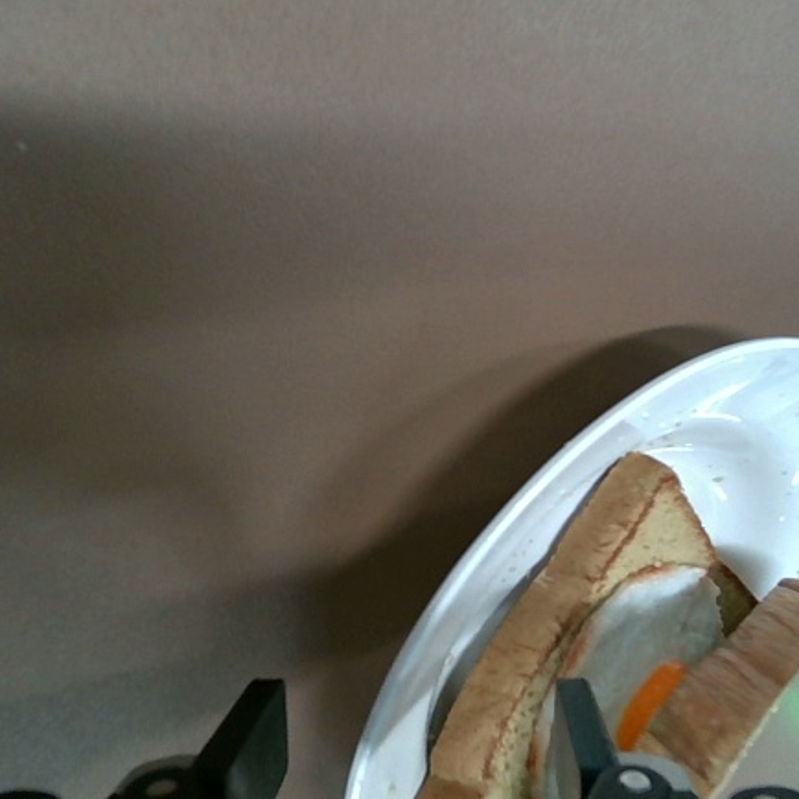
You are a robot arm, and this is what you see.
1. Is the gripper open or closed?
The gripper is open, with its two fingers apart.
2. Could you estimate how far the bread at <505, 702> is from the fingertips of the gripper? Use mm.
about 40 millimetres
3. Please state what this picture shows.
The picture shows part of a white plate holding pieces of bread with a pale filling and an orange item, with dark gripper fingers at the bottom edge.
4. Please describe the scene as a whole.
A glossy white plate, only partly in view, rests on a plain brownish surface in the lower right of the image. It holds thick pieces of bread with brown crusts, along with a whitish slice and a small bright orange piece between them. Two dark gripper fingers enter from the bottom edge, and soft shadows fall across the otherwise bare surface.
